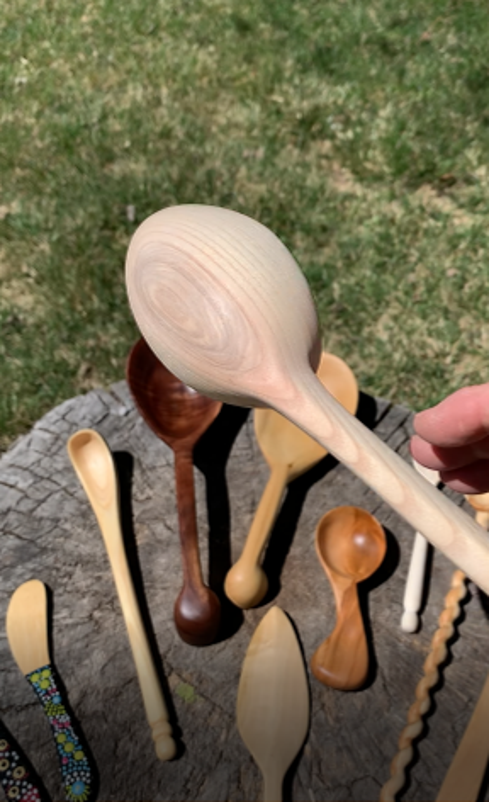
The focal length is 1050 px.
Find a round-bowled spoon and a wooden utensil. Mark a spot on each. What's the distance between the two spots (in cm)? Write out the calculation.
Round-bowled spoon: pixel (180, 437), depth ≈ 57.8 cm
Wooden utensil: pixel (109, 524), depth ≈ 56.1 cm
Difference in the image plane ≈ 5.9 cm
Depth difference = 57.8 − 56.1 = 1.7 cm
Total distance = √(difference in the image plane² + depth difference²) = √(5.9² + 1.7²) = 6.1 cm
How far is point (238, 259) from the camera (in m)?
0.431
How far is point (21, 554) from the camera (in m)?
0.562
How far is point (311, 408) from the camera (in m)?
0.414
